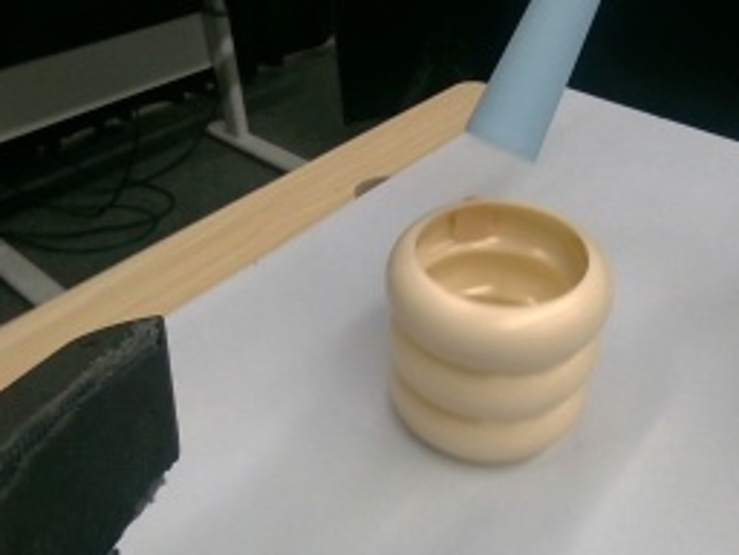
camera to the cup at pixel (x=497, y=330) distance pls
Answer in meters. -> 0.249
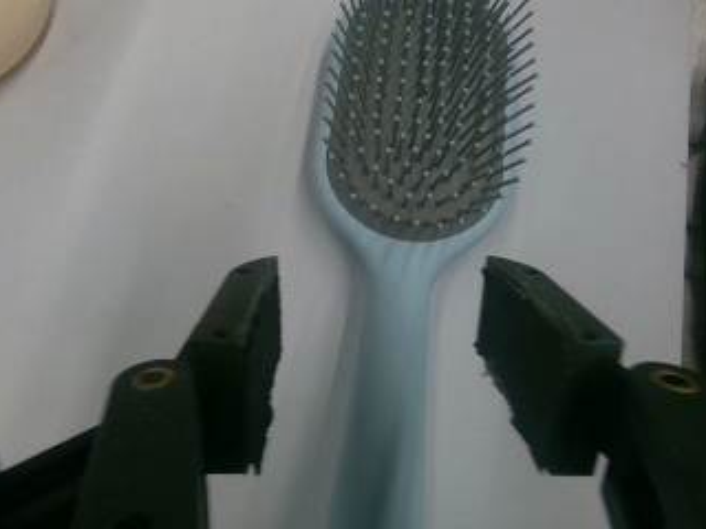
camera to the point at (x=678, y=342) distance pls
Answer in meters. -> 0.176
